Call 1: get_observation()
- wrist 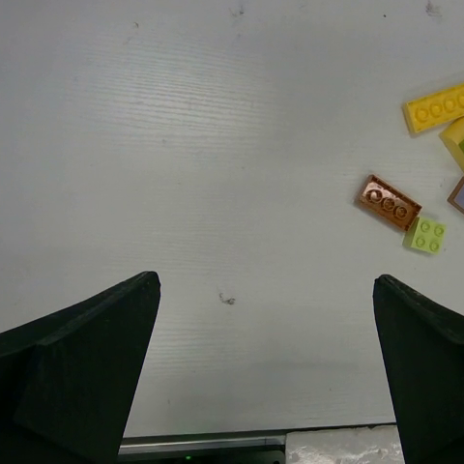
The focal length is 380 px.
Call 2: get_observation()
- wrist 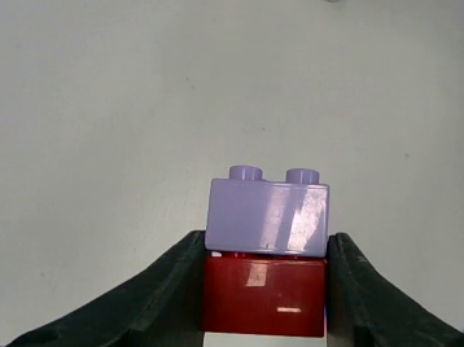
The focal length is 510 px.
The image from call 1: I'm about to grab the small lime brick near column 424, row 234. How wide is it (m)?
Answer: 0.037 m wide.
